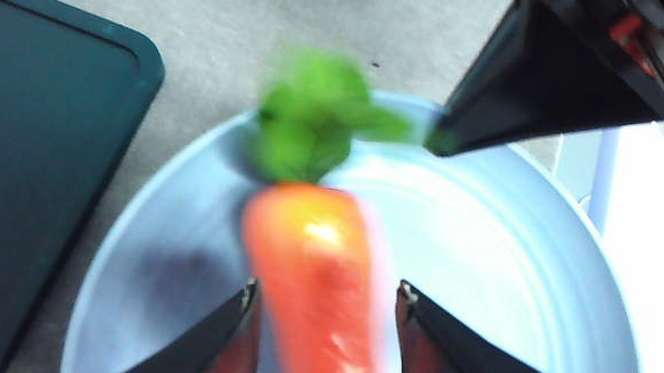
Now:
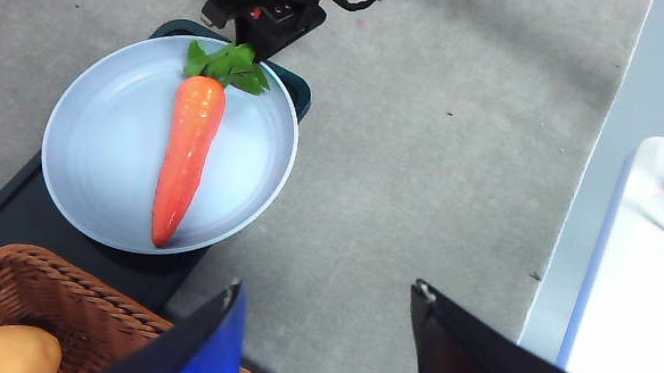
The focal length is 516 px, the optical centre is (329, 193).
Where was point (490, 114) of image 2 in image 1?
[430, 57]
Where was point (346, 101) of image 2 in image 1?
[221, 63]
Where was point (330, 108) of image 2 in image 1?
[198, 76]
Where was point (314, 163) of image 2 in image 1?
hidden
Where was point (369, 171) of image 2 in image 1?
hidden
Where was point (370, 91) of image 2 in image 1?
[255, 42]
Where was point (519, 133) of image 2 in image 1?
hidden
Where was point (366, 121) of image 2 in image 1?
[254, 90]
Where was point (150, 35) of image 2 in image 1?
out of view
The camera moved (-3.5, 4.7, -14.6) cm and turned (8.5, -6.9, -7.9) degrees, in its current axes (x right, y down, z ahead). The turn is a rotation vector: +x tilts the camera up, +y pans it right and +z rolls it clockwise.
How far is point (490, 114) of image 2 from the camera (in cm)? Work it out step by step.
Match in image 1: (430, 57)
Lens distortion: small
Without the rotation = (430, 57) rotated by (-8.5, 6.9, 7.9) degrees = (506, 153)
Parallax in y = 153 − 114 = 39 px
Pixels from centre = 153 − 193 = -40 px
Depth = (focal length × move down − pixels from centre × move ahead) / parallax = (516 × 4.7 − (-40) × (-14.6)) / 39 = (2425.2 − 584) / 39 = 1841.2 / 39 = 47.2 cm
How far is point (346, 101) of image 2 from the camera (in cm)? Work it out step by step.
Match in image 1: (221, 63)
Lens distortion: small
Without the rotation = (221, 63) rotated by (-8.5, 6.9, 7.9) degrees = (299, 135)
Parallax in x = 299 − 346 = -47 px
Pixels from centre = 299 − 329 = -30 px
Depth = (focal length × move right − pixels from centre × move ahead) / parallax = (516 × (-3.5) − (-30) × (-14.6)) / (-47) = (-1806 − 438) / (-47) = -2244 / (-47) = 47.7 cm
